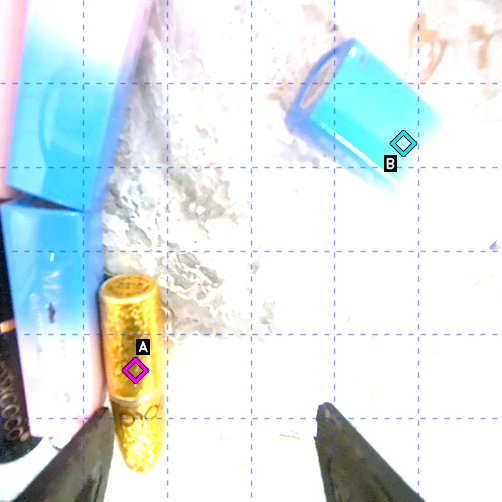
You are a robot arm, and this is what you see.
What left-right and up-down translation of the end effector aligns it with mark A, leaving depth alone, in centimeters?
left: 2.4 centimeters and up: 2.3 centimeters
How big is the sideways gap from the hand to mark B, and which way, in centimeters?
right: 4.8 centimeters
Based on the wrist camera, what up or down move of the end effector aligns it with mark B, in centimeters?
up: 8.0 centimeters
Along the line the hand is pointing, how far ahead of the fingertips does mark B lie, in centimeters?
approximately 1.4 centimeters
